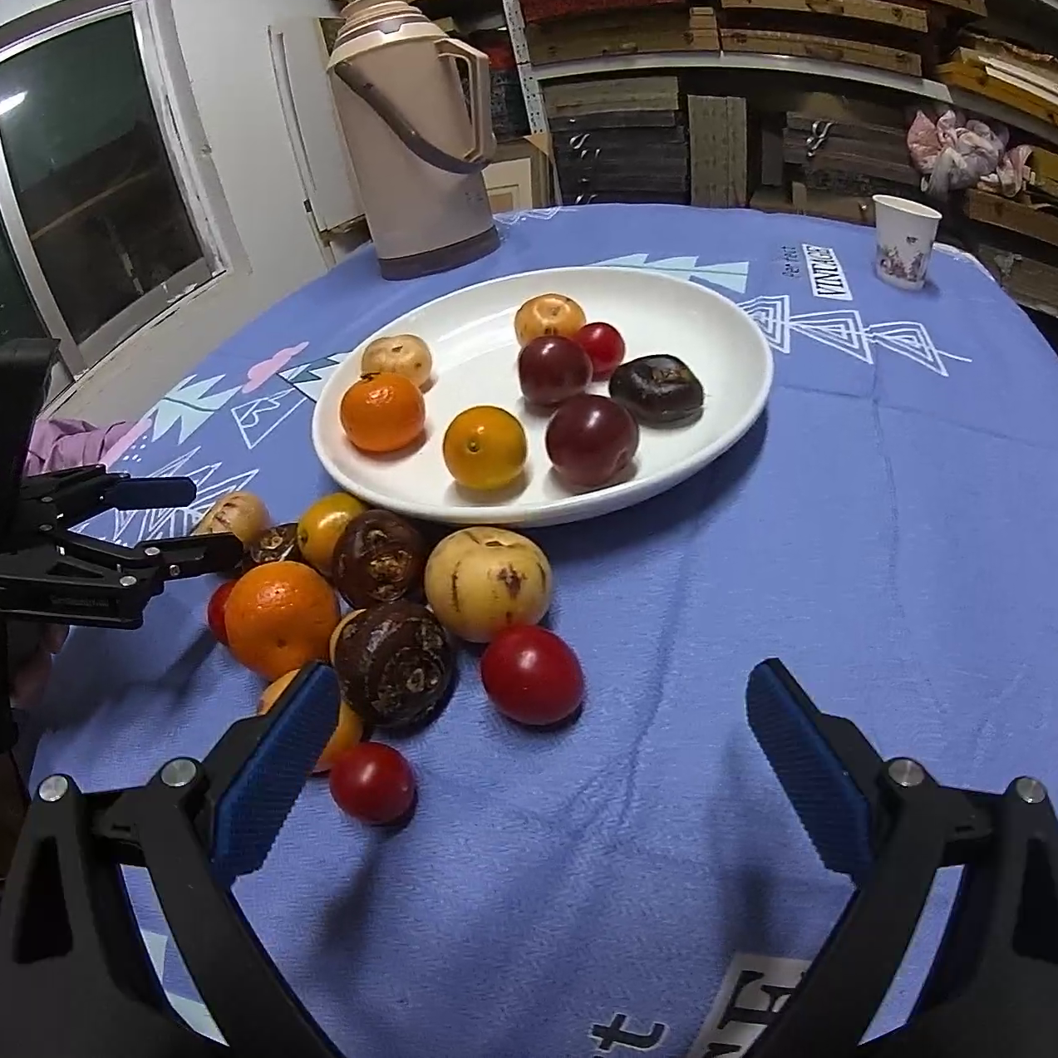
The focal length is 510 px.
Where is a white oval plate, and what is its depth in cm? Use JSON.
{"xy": [716, 327], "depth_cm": 28.3}
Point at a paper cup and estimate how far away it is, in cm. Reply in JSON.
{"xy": [905, 242], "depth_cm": 32.8}
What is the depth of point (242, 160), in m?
1.016
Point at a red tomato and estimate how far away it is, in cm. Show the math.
Pixel: (531, 674)
Edge pixels: (502, 631), (563, 723)
Span in the image = √((563 − 502)² + (723 − 631)²) = 110 px
Real span ≈ 3.4 cm
Depth = focal length × real span / span in the image = 510 × 3.4 / 110 = 15.8 cm
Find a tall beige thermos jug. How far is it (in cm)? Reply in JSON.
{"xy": [421, 136], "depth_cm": 40.6}
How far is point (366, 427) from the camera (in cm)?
24.8
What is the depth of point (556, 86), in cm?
104.5
